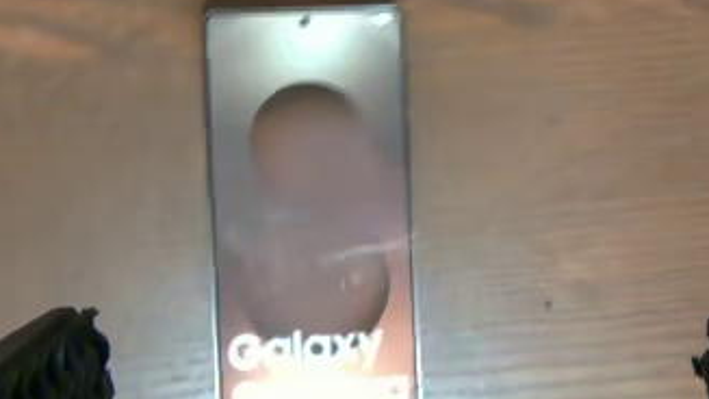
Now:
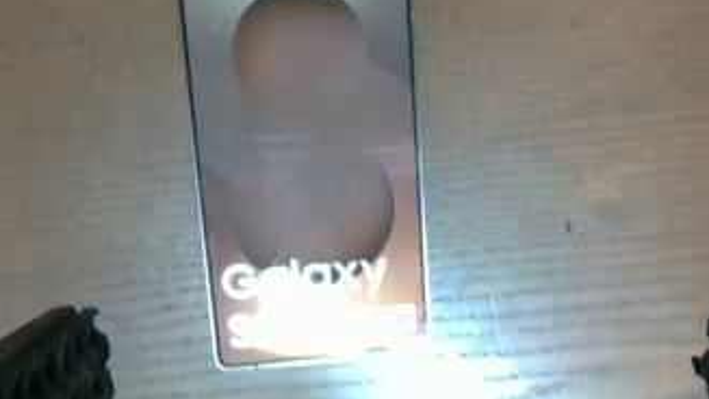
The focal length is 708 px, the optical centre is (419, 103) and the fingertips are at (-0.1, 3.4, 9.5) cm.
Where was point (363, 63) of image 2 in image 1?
[363, 153]
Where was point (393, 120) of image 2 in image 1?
[389, 204]
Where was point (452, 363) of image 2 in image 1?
out of view
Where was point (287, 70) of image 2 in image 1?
[297, 158]
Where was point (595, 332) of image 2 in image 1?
out of view
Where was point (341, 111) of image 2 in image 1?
[343, 195]
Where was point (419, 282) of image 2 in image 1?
[411, 355]
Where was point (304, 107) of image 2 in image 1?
[311, 190]
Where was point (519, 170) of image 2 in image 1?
[501, 251]
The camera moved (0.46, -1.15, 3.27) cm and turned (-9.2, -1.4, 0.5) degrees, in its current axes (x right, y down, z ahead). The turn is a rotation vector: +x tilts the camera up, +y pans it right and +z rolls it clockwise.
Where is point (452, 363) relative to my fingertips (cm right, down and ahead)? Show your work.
Same point in image 1: out of view, so can't triangulate
Depth by eye ≈ 26.9 cm
Right of the camera = (x - centre x) × depth / focal length = (452 - 419) × 26.9 / 708 = 1.3 cm
Down from the camera = (y - centre y) × depth / focal length = (363 - 103) × 26.9 / 708 = 9.9 cm
From the fingertips = (right, down, depth) - fingertips = (1.3, 9.9, 26.9) - (-0.1, 3.4, 9.5) = (1.4, 6.5, 17.4) cm
Between the fingers? no
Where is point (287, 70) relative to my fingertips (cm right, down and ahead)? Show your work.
Same point in image 1: (297, 158)
Lens distortion: small
With the camera's turn undone = (297, 158) rotated by (9.2, 1.4, -0.5) degrees = (315, 45)
Shift in x = 315 - 287 = 28 px
Pixels from centre = 315 - 419 = -104 px
Depth = (focal length × move right - pixels from centre × move ahead) / shift = (708 × 0.46 - (-104) × 3.27) / 28 = (325.68 - (-340.08)) / 28 = 665.76 / 28 = 23.8 cm
Right of the camera = (x - centre x) × depth / focal length = (287 - 419) × 23.8 / 708 = -4.4 cm
Down from the camera = (y - centre y) × depth / focal length = (70 - 103) × 23.8 / 708 = -1.1 cm
From the fingertips = (right, down, depth) - fingertips = (-4.4, -1.1, 23.8) - (-0.1, 3.4, 9.5) = (-4.3, -4.5, 14.3) cm
Between the fingers? no
